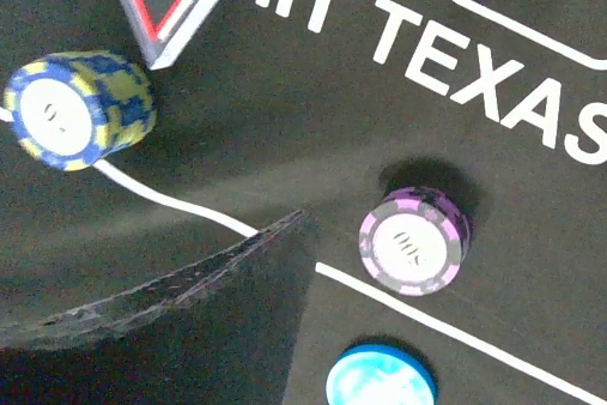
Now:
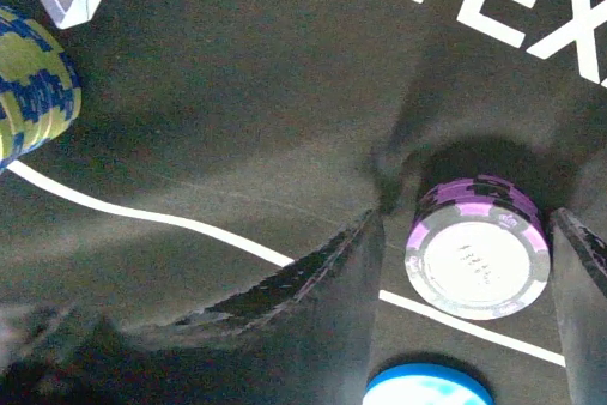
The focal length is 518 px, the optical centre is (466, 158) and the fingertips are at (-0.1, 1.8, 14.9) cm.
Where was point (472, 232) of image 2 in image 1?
[406, 222]
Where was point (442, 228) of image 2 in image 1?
[385, 217]
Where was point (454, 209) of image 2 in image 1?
[394, 203]
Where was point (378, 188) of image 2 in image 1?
[352, 193]
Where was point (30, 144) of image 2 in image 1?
[120, 143]
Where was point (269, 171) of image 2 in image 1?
[276, 177]
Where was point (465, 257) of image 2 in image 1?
[401, 241]
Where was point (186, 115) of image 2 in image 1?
[224, 133]
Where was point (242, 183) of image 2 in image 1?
[256, 185]
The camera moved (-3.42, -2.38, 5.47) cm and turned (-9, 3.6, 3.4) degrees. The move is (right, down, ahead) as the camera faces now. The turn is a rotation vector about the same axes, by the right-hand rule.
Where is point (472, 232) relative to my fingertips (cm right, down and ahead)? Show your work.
Same point in image 1: (406, 222)
Lens distortion: small
With the camera's turn undone = (406, 222) rotated by (9, -3.6, -3.4) degrees = (375, 145)
Shift in x = 375 − 472 = -97 px
Pixels from centre = 375 − 466 = -91 px
Depth = (focal length × move right − pixels from centre × move ahead) / shift = (518 × (-3.42) − (-91) × 5.47) / (-97) = (-1771.56 − (-497.77)) / (-97) = -1273.79 / (-97) = 13.1 cm
Right of the camera = (x − centre x) × depth / focal length = (472 − 466) × 13.1 / 518 = 0.2 cm
Down from the camera = (y − centre y) × depth / focal length = (232 − 158) × 13.1 / 518 = 1.9 cm
From the fingertips = (right, down, depth) − fingertips = (0.2, 1.9, 13.1) − (-0.1, 1.8, 14.9) = (0.3, 0.1, -1.8) cm
Between the fingers? maybe
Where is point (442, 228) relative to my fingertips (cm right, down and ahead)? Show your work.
Same point in image 1: (385, 217)
Lens distortion: small
With the camera's turn undone = (385, 217) rotated by (9, -3.6, -3.4) degrees = (353, 141)
Shift in x = 353 − 442 = -89 px
Pixels from centre = 353 − 466 = -113 px
Depth = (focal length × move right − pixels from centre × move ahead) / shift = (518 × (-3.42) − (-113) × 5.47) / (-89) = (-1771.56 − (-618.11)) / (-89) = -1153.45 / (-89) = 13.0 cm
Right of the camera = (x − centre x) × depth / focal length = (442 − 466) × 13.0 / 518 = -0.6 cm
Down from the camera = (y − centre y) × depth / focal length = (228 − 158) × 13.0 / 518 = 1.8 cm
From the fingertips = (right, down, depth) − fingertips = (-0.6, 1.8, 13.0) − (-0.1, 1.8, 14.9) = (-0.5, 0.0, -1.9) cm
Between the fingers? maybe
